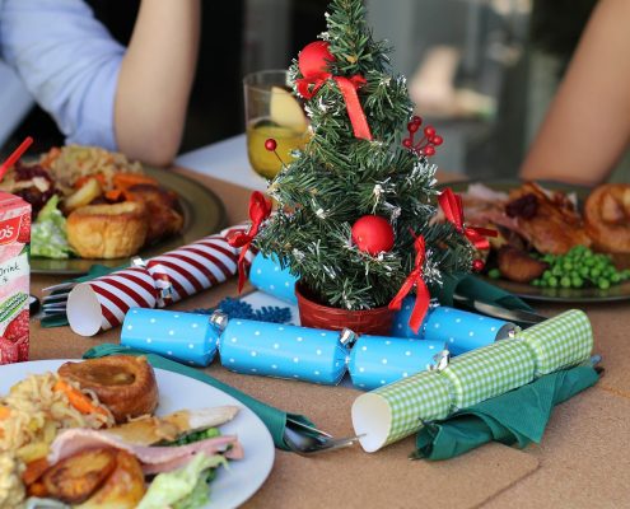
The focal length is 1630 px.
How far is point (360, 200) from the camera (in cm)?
118.7
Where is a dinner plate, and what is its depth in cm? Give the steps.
Pixel: (194, 225)
Edges: (31, 271), (217, 197)
Size in pixels = √((217 - 31)² + (271 - 197)²) = 200 px
Real size ≈ 18.7 cm
Depth = focal length · real size / size in pixels = 1630 · 18.7 / 200 = 152.4 cm
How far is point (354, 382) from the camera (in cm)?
120.0
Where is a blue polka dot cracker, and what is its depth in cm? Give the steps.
Pixel: (283, 351)
Edges: (220, 342), (345, 360)
Size in pixels = √((345 - 220)² + (360 - 342)²) = 126 px
Real size ≈ 9.3 cm
Depth = focal length · real size / size in pixels = 1630 · 9.3 / 126 = 120.3 cm
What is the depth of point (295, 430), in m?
1.138
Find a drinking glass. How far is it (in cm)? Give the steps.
Pixel: (273, 121)
Edges: (269, 70), (275, 174)
Size in pixels = √((275 - 269)² + (174 - 70)²) = 104 px
Real size ≈ 10.0 cm
Depth = focal length · real size / size in pixels = 1630 · 10.0 / 104 = 156.7 cm
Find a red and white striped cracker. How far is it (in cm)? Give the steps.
Pixel: (144, 283)
Edges: (68, 317), (251, 252)
Size in pixels = √((251 - 68)² + (317 - 252)²) = 194 px
Real size ≈ 15.7 cm
Depth = focal length · real size / size in pixels = 1630 · 15.7 / 194 = 131.9 cm
